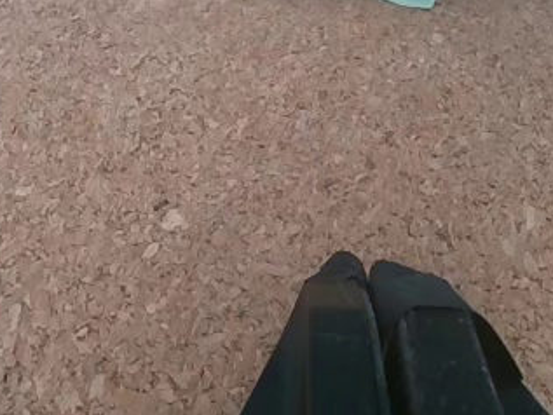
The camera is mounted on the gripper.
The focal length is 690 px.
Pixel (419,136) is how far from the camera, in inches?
5.1 in
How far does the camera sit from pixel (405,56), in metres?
0.147 m
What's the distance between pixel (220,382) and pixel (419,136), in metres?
0.062 m
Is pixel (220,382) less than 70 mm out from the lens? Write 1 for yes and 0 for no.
0
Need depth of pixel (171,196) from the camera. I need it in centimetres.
12.0 cm
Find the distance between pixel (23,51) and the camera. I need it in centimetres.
14.6 cm
